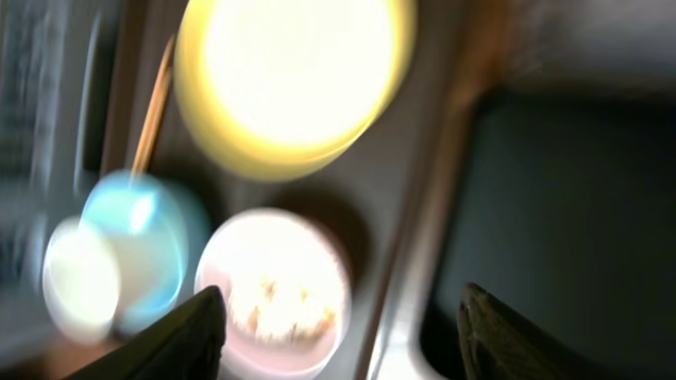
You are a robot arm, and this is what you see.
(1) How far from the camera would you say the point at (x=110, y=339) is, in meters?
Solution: 0.364
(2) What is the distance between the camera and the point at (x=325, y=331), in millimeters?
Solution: 263
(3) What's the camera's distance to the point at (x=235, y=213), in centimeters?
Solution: 30.2
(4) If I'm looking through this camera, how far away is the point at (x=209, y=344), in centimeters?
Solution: 8.8
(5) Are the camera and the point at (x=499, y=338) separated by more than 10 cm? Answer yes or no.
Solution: No
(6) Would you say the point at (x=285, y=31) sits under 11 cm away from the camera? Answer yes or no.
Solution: No
